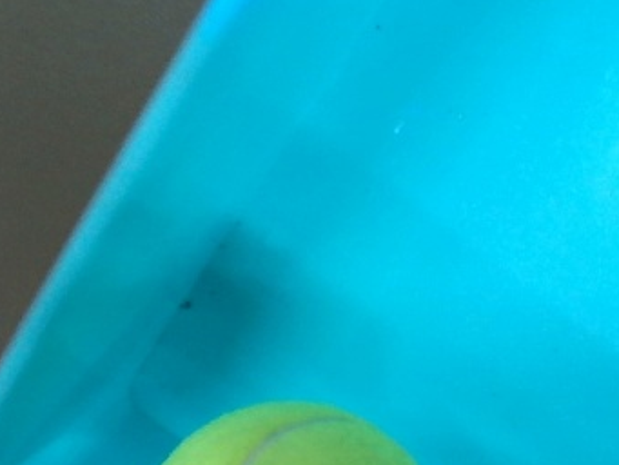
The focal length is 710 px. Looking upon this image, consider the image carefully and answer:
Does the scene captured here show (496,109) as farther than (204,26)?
Yes

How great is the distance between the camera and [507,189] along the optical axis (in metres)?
0.205

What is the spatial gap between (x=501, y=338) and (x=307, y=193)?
2.94 inches

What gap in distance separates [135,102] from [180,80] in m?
0.092

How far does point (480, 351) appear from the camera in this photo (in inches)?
8.46

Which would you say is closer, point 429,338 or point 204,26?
point 204,26

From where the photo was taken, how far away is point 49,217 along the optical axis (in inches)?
8.82

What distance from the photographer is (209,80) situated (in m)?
0.135

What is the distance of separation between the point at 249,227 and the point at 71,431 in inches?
3.20

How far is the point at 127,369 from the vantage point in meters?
0.230

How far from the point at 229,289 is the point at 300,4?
0.097 meters

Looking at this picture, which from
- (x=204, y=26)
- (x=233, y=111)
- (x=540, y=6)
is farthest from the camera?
(x=540, y=6)

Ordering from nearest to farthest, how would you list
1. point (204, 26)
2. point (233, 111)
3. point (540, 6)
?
point (204, 26), point (233, 111), point (540, 6)

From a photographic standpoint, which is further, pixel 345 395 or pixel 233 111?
pixel 345 395

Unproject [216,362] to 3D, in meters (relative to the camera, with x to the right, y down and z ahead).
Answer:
(-0.031, 0.043, 0.232)

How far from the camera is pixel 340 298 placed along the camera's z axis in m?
0.219

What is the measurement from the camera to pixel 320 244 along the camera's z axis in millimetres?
217

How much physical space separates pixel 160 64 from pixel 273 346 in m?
0.092

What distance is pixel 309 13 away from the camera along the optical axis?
17.6cm

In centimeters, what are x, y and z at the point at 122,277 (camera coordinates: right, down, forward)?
(-4.3, 1.1, 16.5)

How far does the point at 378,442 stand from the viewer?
0.470ft

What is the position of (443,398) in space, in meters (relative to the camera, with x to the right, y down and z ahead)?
(0.043, 0.053, 0.220)

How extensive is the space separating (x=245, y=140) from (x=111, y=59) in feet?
0.174
